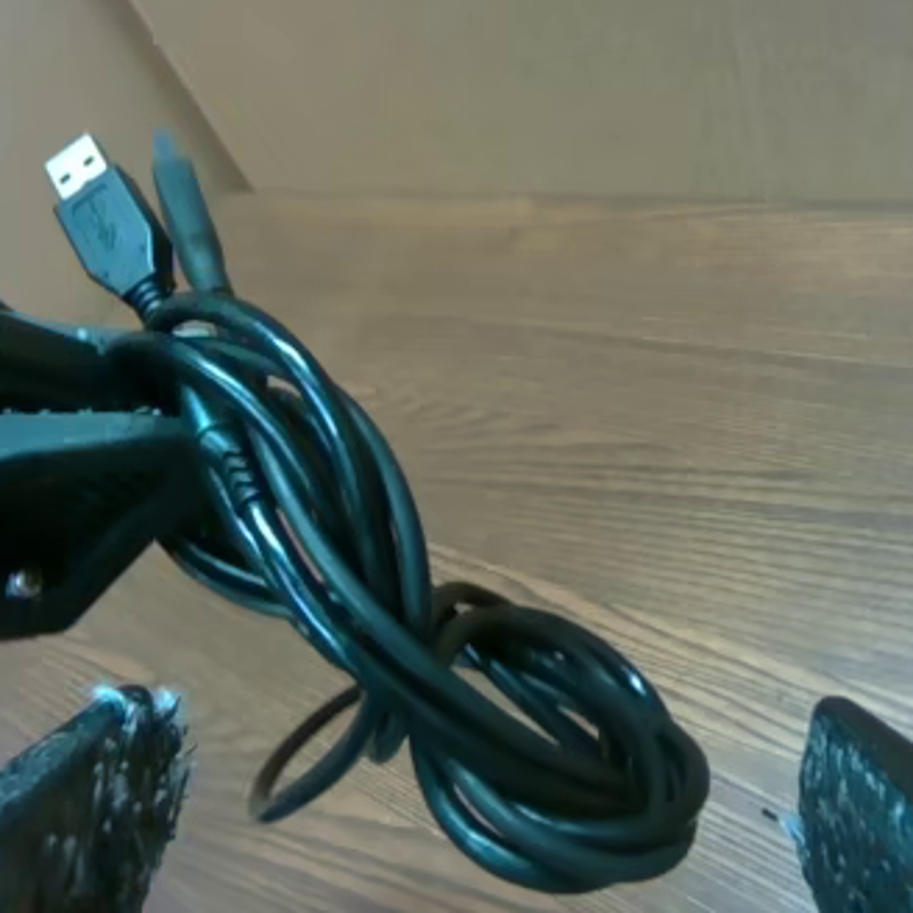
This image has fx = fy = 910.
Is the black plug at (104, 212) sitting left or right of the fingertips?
left
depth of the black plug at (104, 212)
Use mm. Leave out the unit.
192
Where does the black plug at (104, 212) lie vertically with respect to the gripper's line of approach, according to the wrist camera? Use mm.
29 up
